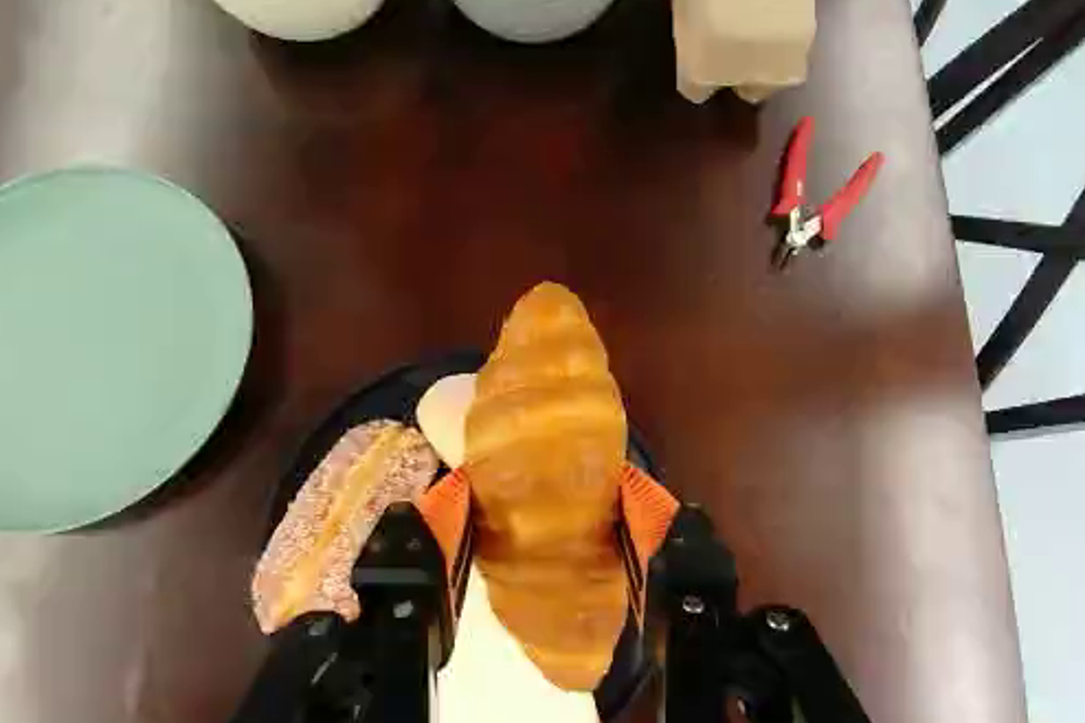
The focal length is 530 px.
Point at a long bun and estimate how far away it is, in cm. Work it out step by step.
Pixel: (317, 546)
Opposite edges: (286, 625), (400, 422)
Size in pixels = √((400 - 286)² + (625 - 422)²) = 233 px
Physical size ≈ 12.6 cm
Depth = focal length · physical size / size in pixels = 530 · 12.6 / 233 = 28.7 cm
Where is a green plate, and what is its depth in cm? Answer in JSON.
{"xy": [60, 350], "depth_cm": 35.4}
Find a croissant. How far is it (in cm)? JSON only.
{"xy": [552, 405], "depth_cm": 17.2}
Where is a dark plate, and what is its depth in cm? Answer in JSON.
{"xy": [396, 387], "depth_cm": 35.6}
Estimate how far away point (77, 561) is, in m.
0.333
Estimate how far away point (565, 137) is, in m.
0.415
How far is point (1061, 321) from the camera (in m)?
1.188
